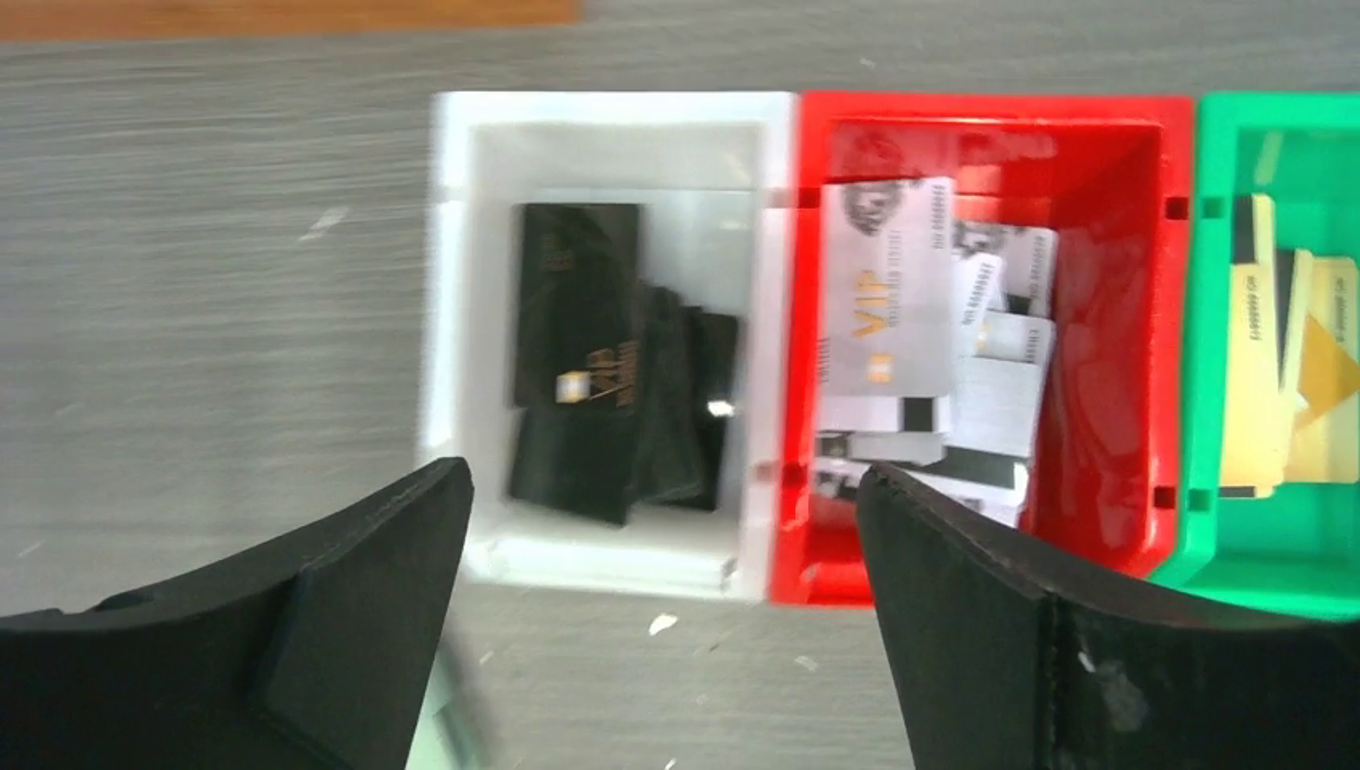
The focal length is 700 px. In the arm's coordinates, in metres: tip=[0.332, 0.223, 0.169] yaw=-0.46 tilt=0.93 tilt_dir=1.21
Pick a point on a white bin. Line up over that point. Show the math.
White bin: at (687, 153)
Where the gripper would land: (708, 452)
Error right in the image ≈ -0.004 m
Error up in the image ≈ 0.111 m
Image right, in the arm's axes = (cos(yaw), sin(yaw)) = (cos(-0.46), sin(-0.46)) = (0.896, -0.444)
Image up, in the arm's axes = (-sin(yaw), cos(yaw)) = (0.444, 0.896)
Move = error right * image right + error up * image up = -0.004 * (0.896, -0.444) + 0.111 * (0.444, 0.896) = (0.046, 0.101) m
Goal = tip + move = (0.332, 0.223) + (0.046, 0.101) = (0.378, 0.324) m
Distance to move = sqrt(0.046^2 + 0.101^2) = 0.111 m
Lined up before the move (within 0.02 m)? 0.111 >= 0.02, so no
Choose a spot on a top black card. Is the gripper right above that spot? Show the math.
Top black card: at (578, 336)
Where the gripper would land: (708, 452)
Error right in the image ≈ -0.052 m
Error up in the image ≈ 0.048 m
Image right, in the arm's axes = (cos(yaw), sin(yaw)) = (cos(-0.46), sin(-0.46)) = (0.896, -0.444)
Image up, in the arm's axes = (-sin(yaw), cos(yaw)) = (0.444, 0.896)
Move = error right * image right + error up * image up = -0.052 * (0.896, -0.444) + 0.048 * (0.444, 0.896) = (-0.025, 0.066) m
Goal = tip + move = (0.332, 0.223) + (-0.025, 0.066) = (0.307, 0.289) m
Distance to move = sqrt((-0.025)^2 + 0.066^2) = 0.071 m
Lined up (within 0.02 m)? 0.071 >= 0.02, so no
